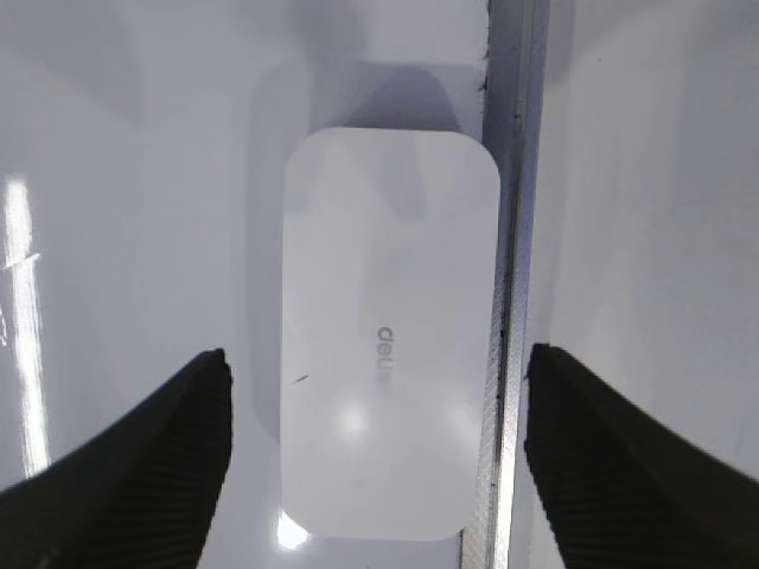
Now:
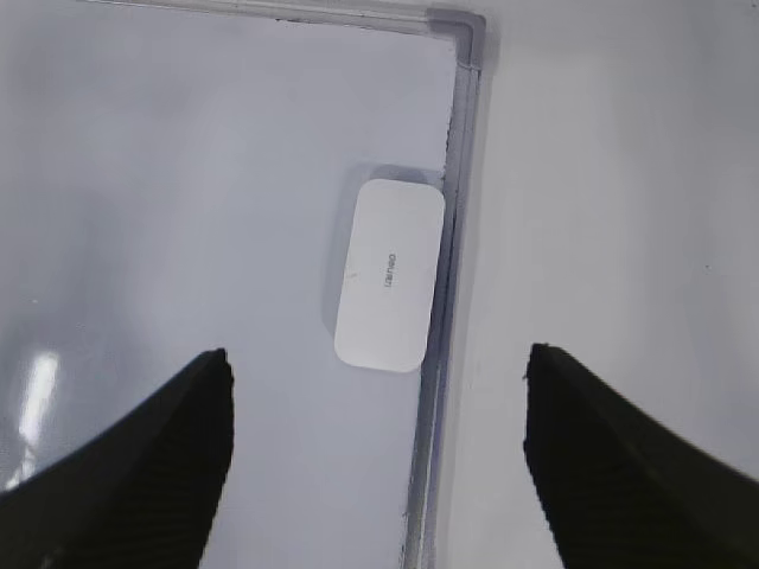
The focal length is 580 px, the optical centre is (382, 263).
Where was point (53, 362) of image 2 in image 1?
out of view
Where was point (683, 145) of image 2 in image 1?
out of view
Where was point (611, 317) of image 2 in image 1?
out of view
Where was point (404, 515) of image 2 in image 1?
out of view
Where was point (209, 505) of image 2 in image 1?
on the gripper
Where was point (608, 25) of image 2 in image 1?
out of view
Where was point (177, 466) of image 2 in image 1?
on the gripper
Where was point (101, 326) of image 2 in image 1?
out of view
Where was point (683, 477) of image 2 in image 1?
on the gripper
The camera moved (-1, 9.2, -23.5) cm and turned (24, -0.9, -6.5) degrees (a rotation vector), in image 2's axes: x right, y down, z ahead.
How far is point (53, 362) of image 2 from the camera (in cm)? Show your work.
Match in image 1: out of view, so can't triangulate
Depth ≈ 41.7 cm
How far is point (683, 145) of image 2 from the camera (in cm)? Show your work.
Match in image 1: out of view, so can't triangulate
Depth ≈ 43.1 cm
